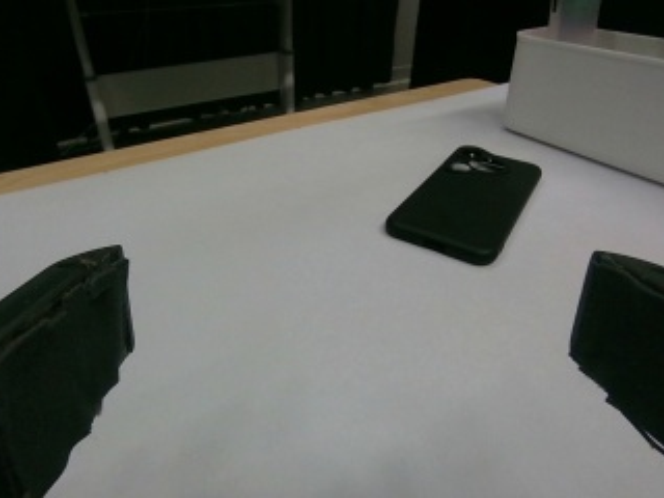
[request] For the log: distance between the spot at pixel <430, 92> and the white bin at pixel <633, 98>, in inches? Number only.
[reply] 12.7
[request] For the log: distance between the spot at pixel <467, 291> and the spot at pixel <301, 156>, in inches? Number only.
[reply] 8.6
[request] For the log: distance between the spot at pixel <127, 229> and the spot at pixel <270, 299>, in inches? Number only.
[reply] 5.1
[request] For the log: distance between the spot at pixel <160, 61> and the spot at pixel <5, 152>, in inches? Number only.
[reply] 25.7
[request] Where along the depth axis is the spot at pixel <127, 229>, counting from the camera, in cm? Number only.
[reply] 31.1
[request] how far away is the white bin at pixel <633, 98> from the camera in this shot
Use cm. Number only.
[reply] 38.3
